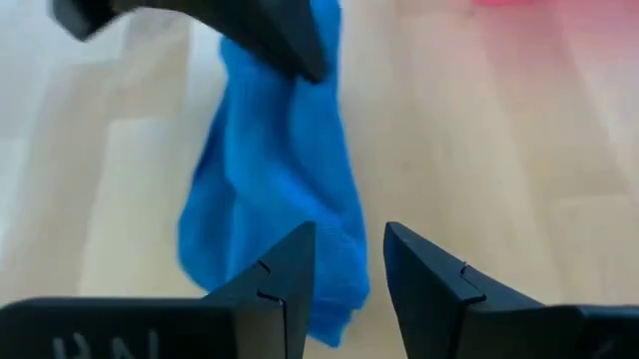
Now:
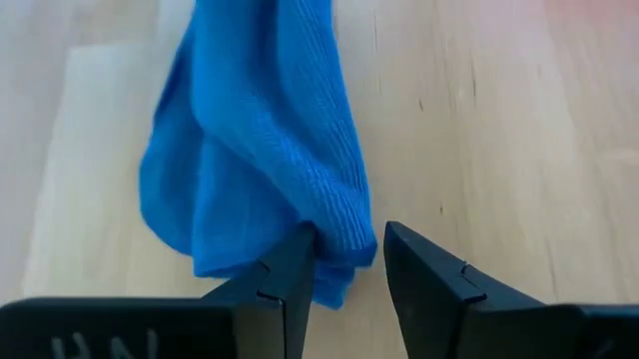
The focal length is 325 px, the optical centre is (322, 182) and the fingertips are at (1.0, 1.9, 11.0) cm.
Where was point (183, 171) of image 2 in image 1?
[216, 229]
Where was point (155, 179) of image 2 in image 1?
[192, 231]
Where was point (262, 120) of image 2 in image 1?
[282, 179]
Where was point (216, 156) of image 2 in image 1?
[244, 210]
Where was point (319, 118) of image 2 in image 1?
[328, 178]
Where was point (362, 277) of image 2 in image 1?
[358, 320]
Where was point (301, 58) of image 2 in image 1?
[313, 132]
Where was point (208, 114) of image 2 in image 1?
[239, 174]
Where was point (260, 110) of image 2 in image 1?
[281, 172]
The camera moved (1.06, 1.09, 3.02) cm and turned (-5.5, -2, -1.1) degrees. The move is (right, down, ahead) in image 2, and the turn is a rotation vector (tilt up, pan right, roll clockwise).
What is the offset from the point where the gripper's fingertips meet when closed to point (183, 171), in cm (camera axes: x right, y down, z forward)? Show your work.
Match in image 1: (216, 229)
Lens distortion: small
With the camera's turn undone = (216, 229) rotated by (5.5, 2, 1.1) degrees = (229, 195)
Shift in x = 229 − 183 = 46 px
Pixels from centre = 229 − 322 = -93 px
Depth = (focal length × move right − pixels from centre × move ahead) / shift = (325 × 1.06 − (-93) × 3.02) / 46 = (344.5 − (-280.86)) / 46 = 625.36 / 46 = 13.6 cm
Right of the camera = (x − centre x) × depth / focal length = (183 − 322) × 13.6 / 325 = -5.8 cm
Down from the camera = (y − centre y) × depth / focal length = (171 − 182) × 13.6 / 325 = -0.5 cm
Offset = (right, down, depth) − fingertips = (-5.8, -0.5, 13.6) − (1.0, 1.9, 11.0) = (-6.8, -2.4, 2.6) cm
Between the fingers? no
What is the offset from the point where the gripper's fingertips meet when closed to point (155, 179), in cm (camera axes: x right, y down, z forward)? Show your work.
Match in image 1: (192, 231)
Lens distortion: small
With the camera's turn undone = (192, 231) rotated by (5.5, 2, 1.1) degrees = (206, 197)
Shift in x = 206 − 155 = 51 px
Pixels from centre = 206 − 322 = -116 px
Depth = (focal length × move right − pixels from centre × move ahead) / shift = (325 × 1.06 − (-116) × 3.02) / 51 = (344.5 − (-350.32)) / 51 = 694.82 / 51 = 13.6 cm
Right of the camera = (x − centre x) × depth / focal length = (155 − 322) × 13.6 / 325 = -7.0 cm
Down from the camera = (y − centre y) × depth / focal length = (179 − 182) × 13.6 / 325 = -0.1 cm
Offset = (right, down, depth) − fingertips = (-7.0, -0.1, 13.6) − (1.0, 1.9, 11.0) = (-8.0, -2.0, 2.6) cm
Between the fingers? no
